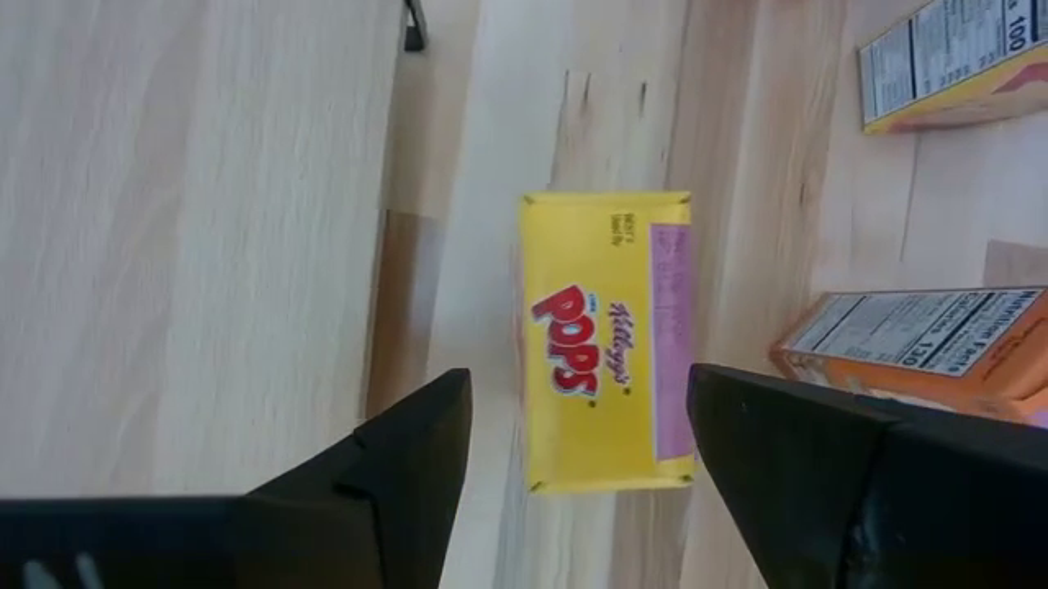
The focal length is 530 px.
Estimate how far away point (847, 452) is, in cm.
6.4
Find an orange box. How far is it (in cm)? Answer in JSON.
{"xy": [937, 349], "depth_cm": 16.4}
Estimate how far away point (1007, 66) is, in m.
0.18
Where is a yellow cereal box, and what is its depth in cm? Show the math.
Location: (606, 247)
Edges: (604, 194), (609, 488)
Size in the image = √((609 - 604)² + (488 - 194)²) = 294 px
Physical size ≈ 6.8 cm
Depth = focal length · physical size / size in the image = 530 · 6.8 / 294 = 12.3 cm
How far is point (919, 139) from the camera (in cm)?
25.8
